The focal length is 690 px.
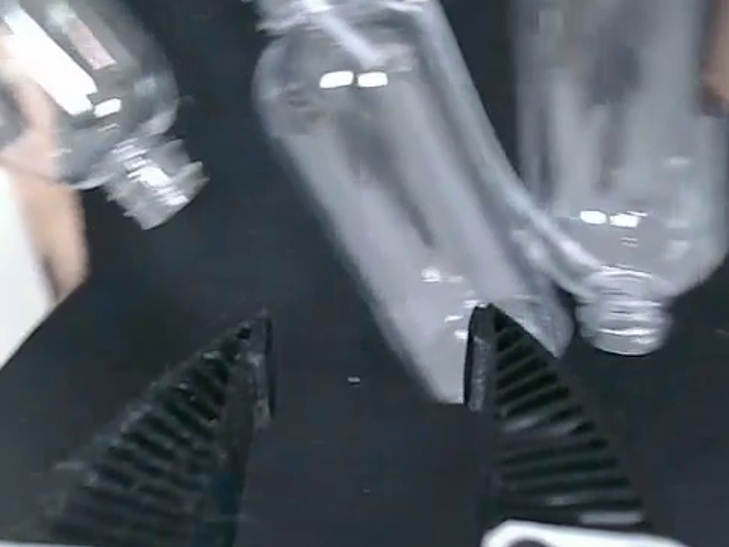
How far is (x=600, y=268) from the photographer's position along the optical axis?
0.621ft

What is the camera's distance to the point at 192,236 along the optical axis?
0.191 m

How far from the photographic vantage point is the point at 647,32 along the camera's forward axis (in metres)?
0.159

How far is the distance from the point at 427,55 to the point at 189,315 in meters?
0.102

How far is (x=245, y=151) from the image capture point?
0.586 feet

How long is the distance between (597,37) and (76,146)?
128 mm

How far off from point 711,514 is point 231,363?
0.192 metres

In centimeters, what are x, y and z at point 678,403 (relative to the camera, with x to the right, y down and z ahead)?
(9.4, 3.9, 21.6)

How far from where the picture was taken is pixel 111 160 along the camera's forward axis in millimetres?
170

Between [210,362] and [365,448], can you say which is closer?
[210,362]

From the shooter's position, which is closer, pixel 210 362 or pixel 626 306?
pixel 210 362

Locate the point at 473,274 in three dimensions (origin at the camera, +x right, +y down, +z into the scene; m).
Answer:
(0.030, 0.000, 0.193)

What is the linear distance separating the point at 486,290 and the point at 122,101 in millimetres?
109

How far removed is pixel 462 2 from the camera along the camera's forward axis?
0.160m

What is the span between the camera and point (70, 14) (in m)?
0.156

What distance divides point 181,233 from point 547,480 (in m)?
0.130

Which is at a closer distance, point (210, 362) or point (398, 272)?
point (210, 362)

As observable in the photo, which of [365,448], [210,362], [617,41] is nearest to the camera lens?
[210,362]

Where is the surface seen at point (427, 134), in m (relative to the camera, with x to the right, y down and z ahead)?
(0.016, -0.035, 0.174)

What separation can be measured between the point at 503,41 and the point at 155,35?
84 mm

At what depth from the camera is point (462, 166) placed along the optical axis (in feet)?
0.584

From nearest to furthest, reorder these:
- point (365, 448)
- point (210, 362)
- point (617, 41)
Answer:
point (210, 362)
point (617, 41)
point (365, 448)

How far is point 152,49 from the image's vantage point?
0.543ft
